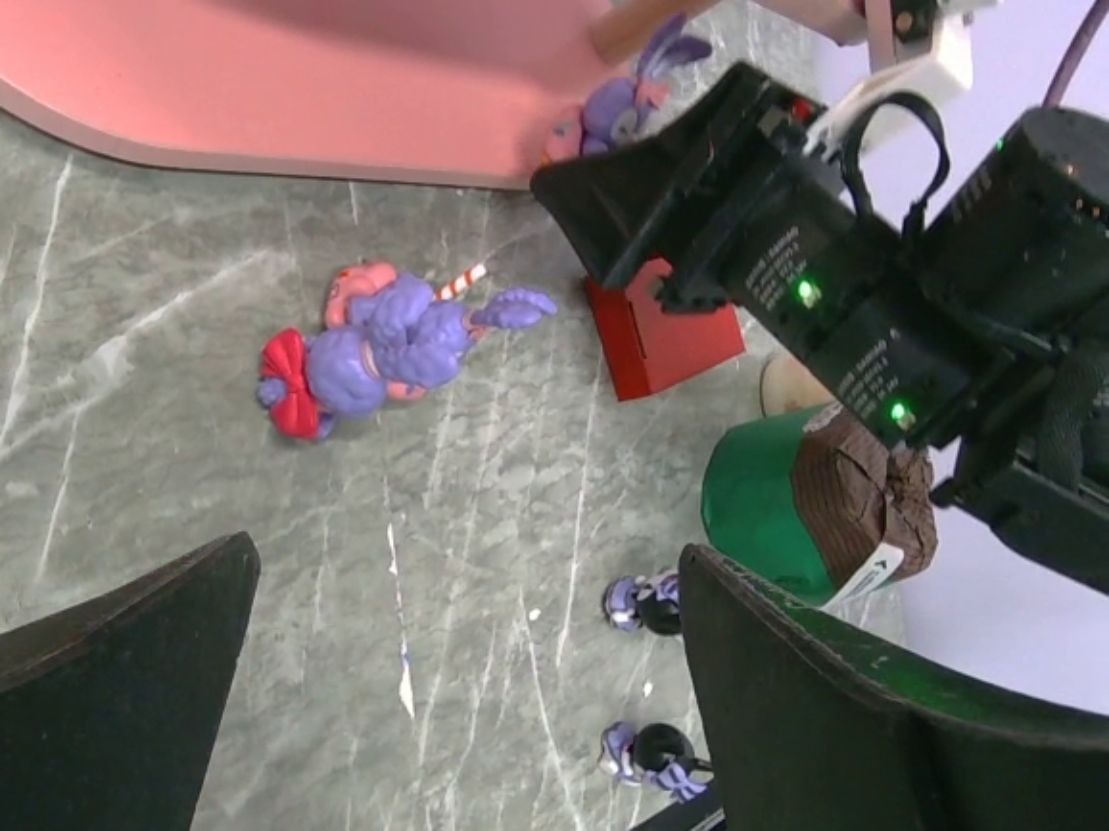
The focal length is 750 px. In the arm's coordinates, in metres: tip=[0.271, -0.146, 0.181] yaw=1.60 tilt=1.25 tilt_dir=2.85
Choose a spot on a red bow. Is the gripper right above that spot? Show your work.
Red bow: at (296, 417)
Spot straight below the gripper: (156, 592)
Offset right in the image ≈ 0.038 m
Offset up in the image ≈ 0.070 m
Image right, in the arm's axes = (cos(yaw), sin(yaw)) = (cos(1.60), sin(1.60)) = (-0.029, 1.000)
Image up, in the arm's axes = (-sin(yaw), cos(yaw)) = (-1.000, -0.029)
Move = offset right × image right + offset up × image up = 0.038 × (-0.029, 1.000) + 0.070 × (-1.000, -0.029) = (-0.071, 0.036) m
Target = tip + move = (0.271, -0.146) + (-0.071, 0.036) = (0.200, -0.110) m
Length of the move = √((-0.071)² + 0.036²) = 0.080 m
Lined up (within 0.02 m)? 0.080 ≥ 0.02, so no
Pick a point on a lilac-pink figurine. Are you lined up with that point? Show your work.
Lilac-pink figurine: at (613, 116)
Spot straight below the gripper: (156, 592)
Offset right in the image ≈ 0.147 m
Offset up in the image ≈ 0.226 m
Image right, in the arm's axes = (cos(yaw), sin(yaw)) = (cos(1.60), sin(1.60)) = (-0.029, 1.000)
Image up, in the arm's axes = (-sin(yaw), cos(yaw)) = (-1.000, -0.029)
Move = offset right × image right + offset up × image up = 0.147 × (-0.029, 1.000) + 0.226 × (-1.000, -0.029) = (-0.230, 0.140) m
Target = tip + move = (0.271, -0.146) + (-0.230, 0.140) = (0.041, -0.006) m
Length of the move = √((-0.230)² + 0.140²) = 0.269 m
Lined up (within 0.02 m)? 0.269 ≥ 0.02, so no
